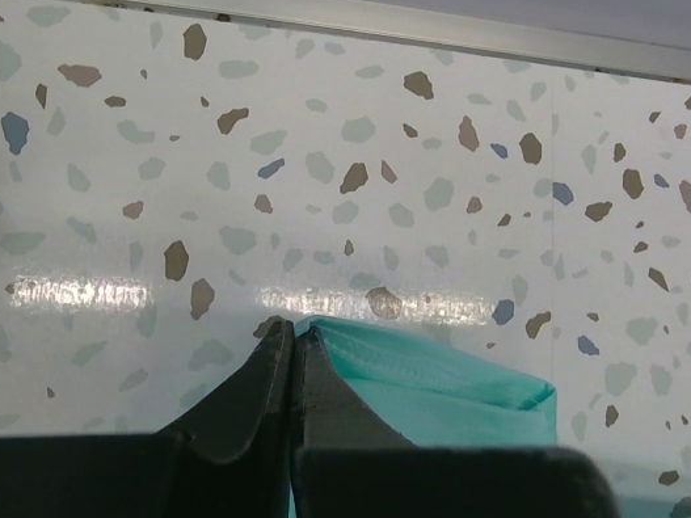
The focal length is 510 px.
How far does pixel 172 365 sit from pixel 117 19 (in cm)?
18.5

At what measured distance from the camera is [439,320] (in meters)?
0.288

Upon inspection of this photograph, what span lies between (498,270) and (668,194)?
0.128 m

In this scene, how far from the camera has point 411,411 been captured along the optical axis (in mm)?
274

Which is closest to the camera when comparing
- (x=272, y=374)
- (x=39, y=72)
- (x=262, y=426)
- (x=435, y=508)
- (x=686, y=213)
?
(x=435, y=508)

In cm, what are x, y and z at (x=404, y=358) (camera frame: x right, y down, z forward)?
(3.1, 5.3, 27.6)

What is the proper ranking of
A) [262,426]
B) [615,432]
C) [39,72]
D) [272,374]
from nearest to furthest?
1. [262,426]
2. [272,374]
3. [39,72]
4. [615,432]

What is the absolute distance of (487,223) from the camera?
0.981ft

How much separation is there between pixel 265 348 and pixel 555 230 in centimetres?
23.9

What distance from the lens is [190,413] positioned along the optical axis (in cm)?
8.4

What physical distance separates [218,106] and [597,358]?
261 mm

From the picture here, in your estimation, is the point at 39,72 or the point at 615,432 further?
the point at 615,432

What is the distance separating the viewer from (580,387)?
0.994ft

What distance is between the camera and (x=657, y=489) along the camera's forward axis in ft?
1.012

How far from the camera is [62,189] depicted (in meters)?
0.251

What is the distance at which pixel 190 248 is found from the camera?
0.262m

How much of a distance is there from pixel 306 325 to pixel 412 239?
0.252 feet

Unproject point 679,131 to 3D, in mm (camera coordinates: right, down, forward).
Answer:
(215, -82, 333)

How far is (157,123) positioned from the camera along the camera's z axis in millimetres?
264

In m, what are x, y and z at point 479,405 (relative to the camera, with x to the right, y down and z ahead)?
(0.073, 0.081, 0.285)

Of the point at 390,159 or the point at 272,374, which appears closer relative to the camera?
the point at 272,374

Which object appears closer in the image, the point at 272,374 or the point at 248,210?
the point at 272,374

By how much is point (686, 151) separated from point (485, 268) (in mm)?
161
